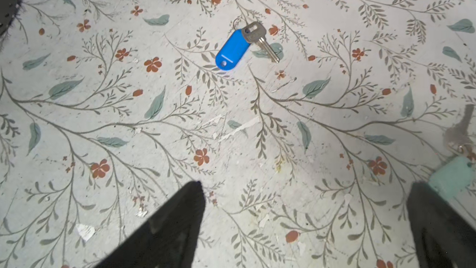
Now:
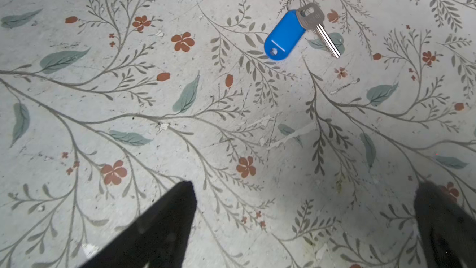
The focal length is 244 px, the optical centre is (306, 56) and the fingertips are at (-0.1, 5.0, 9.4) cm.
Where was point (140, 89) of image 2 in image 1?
[120, 104]
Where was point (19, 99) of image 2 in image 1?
[34, 120]
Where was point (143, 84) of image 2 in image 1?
[122, 100]
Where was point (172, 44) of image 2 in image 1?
[145, 67]
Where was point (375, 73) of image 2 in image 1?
[310, 71]
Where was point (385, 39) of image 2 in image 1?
[318, 43]
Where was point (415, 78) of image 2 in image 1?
[346, 72]
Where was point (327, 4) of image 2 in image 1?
[269, 20]
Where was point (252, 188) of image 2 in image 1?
[206, 173]
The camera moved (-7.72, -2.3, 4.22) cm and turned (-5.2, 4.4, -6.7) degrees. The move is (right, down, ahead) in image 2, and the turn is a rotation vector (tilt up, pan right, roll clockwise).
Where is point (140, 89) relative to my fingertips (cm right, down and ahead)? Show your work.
Match in image 1: (120, 104)
Lens distortion: small
With the camera's turn undone = (120, 104) rotated by (5.2, -4.4, 6.7) degrees = (87, 60)
Parallax in x = 87 - 140 = -53 px
Pixels from centre = 87 - 306 = -219 px
Depth = (focal length × move right - pixels from centre × move ahead) / parallax = (244 × (-7.72) - (-219) × 4.22) / (-53) = (-1883.68 - (-924.18)) / (-53) = -959.5 / (-53) = 18.1 cm
Right of the camera = (x - centre x) × depth / focal length = (140 - 306) × 18.1 / 244 = -12.3 cm
Down from the camera = (y - centre y) × depth / focal length = (89 - 56) × 18.1 / 244 = 2.4 cm
Offset = (right, down, depth) - fingertips = (-12.3, 2.4, 18.1) - (-0.1, 5.0, 9.4) = (-12.2, -2.6, 8.7) cm
Would closing now pinch that exact spot? no
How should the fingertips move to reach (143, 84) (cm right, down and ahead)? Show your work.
Match in image 1: (122, 100)
Lens distortion: small
With the camera's turn undone = (122, 100) rotated by (5.2, -4.4, 6.7) degrees = (90, 56)
Parallax in x = 90 - 143 = -53 px
Pixels from centre = 90 - 306 = -216 px
Depth = (focal length × move right - pixels from centre × move ahead) / parallax = (244 × (-7.72) - (-216) × 4.22) / (-53) = (-1883.68 - (-911.52)) / (-53) = -972.16 / (-53) = 18.3 cm
Right of the camera = (x - centre x) × depth / focal length = (143 - 306) × 18.3 / 244 = -12.2 cm
Down from the camera = (y - centre y) × depth / focal length = (84 - 56) × 18.3 / 244 = 2.1 cm
Offset = (right, down, depth) - fingertips = (-12.2, 2.1, 18.3) - (-0.1, 5.0, 9.4) = (-12.1, -2.9, 8.9) cm
Would closing now pinch that exact spot? no
